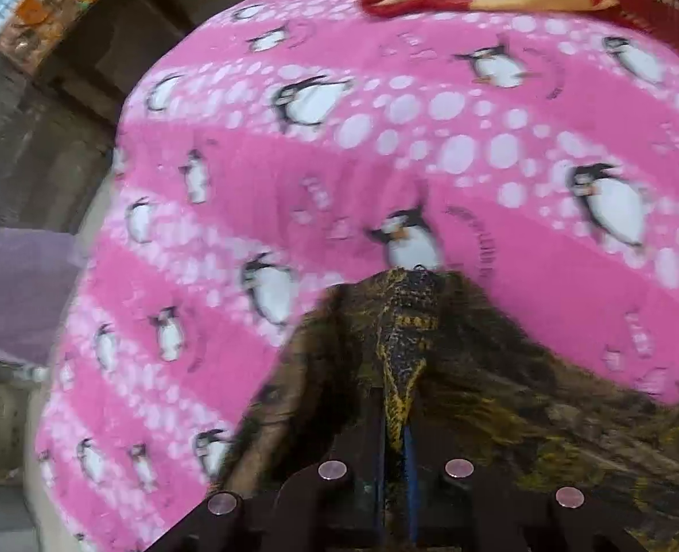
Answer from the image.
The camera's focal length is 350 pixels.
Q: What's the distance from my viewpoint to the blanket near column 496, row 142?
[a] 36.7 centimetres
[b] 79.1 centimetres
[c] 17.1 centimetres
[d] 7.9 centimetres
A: c
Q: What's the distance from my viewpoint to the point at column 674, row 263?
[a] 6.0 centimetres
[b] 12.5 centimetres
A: b
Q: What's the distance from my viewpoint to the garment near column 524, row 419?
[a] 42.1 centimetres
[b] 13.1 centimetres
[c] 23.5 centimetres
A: b
